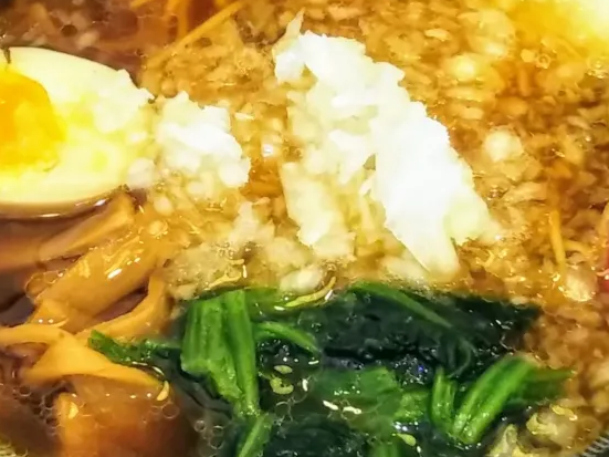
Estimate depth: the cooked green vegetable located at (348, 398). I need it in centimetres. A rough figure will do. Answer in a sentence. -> The photo places the cooked green vegetable located at (348, 398) at a depth of 28 cm.
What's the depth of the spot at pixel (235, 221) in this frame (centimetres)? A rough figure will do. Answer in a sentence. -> The camera depth at the spot at pixel (235, 221) is 30 cm.
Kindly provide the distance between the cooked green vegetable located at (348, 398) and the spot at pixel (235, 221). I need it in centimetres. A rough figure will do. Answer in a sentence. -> As the crow flies, the cooked green vegetable located at (348, 398) to the spot at pixel (235, 221) is 4 cm.
